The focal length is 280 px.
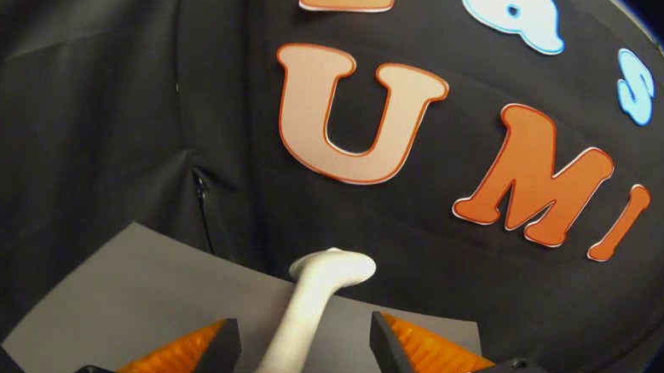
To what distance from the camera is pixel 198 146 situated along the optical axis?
662mm

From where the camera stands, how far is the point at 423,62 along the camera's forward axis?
457 mm

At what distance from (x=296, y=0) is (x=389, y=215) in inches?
23.26

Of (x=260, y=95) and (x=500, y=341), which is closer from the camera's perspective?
(x=260, y=95)

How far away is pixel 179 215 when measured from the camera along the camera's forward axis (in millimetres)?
709

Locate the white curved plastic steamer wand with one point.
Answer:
[311, 301]

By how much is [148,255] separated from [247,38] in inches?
21.33

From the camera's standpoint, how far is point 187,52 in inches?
20.64

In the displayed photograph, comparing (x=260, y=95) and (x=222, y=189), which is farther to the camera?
(x=222, y=189)

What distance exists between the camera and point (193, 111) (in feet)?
2.000

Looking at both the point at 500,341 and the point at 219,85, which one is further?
the point at 500,341

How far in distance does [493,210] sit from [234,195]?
0.687 metres

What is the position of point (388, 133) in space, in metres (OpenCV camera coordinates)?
(0.116, -0.125, 0.554)

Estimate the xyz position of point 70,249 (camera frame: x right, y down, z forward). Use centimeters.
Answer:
(-58.0, 14.7, 39.9)

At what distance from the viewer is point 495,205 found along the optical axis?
1.855 ft

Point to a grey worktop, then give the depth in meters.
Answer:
[136,292], 0.233 meters

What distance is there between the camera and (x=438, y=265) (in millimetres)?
678

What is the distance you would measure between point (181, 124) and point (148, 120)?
0.099 meters

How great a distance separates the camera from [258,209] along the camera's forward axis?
783mm
